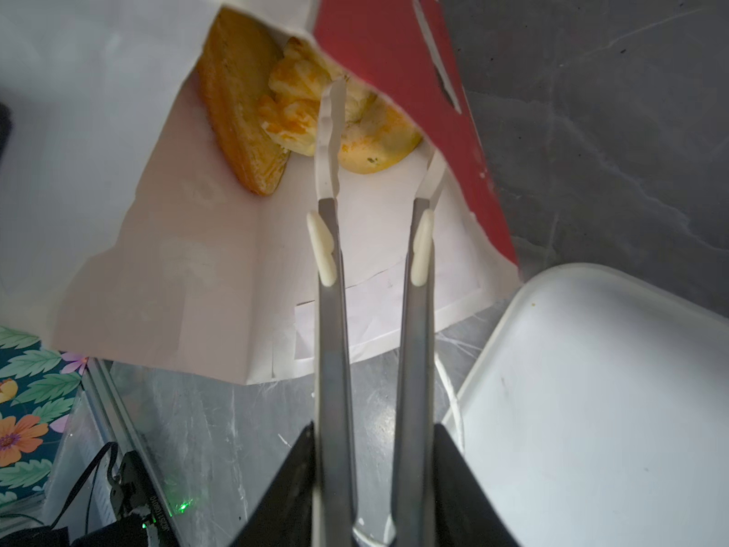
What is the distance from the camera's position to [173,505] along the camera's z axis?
0.365 m

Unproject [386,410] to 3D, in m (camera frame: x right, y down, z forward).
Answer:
(0.017, 0.093, 0.226)

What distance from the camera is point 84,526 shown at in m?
0.466

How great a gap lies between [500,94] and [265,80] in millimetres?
188

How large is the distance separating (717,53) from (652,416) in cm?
17.5

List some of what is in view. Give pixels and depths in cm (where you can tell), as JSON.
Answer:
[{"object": "fake bread", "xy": [241, 108], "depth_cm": 25.2}, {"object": "bag", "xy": [199, 260]}]

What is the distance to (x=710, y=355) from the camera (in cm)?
13.4

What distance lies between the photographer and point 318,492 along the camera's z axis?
0.077 meters

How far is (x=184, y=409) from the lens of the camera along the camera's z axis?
376 millimetres

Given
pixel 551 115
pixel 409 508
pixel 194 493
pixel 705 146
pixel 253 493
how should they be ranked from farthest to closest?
1. pixel 194 493
2. pixel 253 493
3. pixel 551 115
4. pixel 705 146
5. pixel 409 508

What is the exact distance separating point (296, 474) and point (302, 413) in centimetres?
21.4

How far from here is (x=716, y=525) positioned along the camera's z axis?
129 millimetres

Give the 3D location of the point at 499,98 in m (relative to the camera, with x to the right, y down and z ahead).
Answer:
(0.093, -0.113, 0.204)

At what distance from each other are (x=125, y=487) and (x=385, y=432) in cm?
38.3

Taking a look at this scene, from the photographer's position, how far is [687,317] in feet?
0.450

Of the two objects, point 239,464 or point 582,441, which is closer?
point 582,441

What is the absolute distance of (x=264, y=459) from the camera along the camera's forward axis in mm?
292

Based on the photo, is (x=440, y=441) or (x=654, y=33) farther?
(x=654, y=33)
